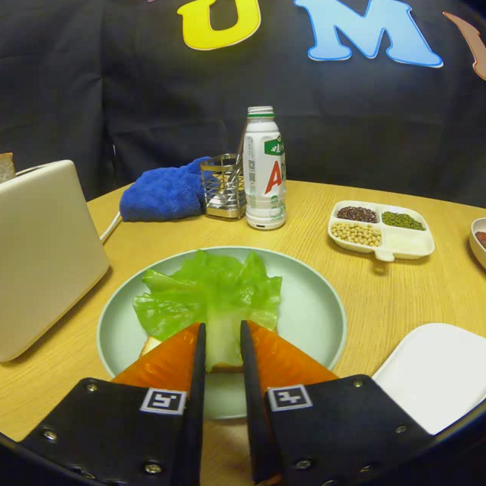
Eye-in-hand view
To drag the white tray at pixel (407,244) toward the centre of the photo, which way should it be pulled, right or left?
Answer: left
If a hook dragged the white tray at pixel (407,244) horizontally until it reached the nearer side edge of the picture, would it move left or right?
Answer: right
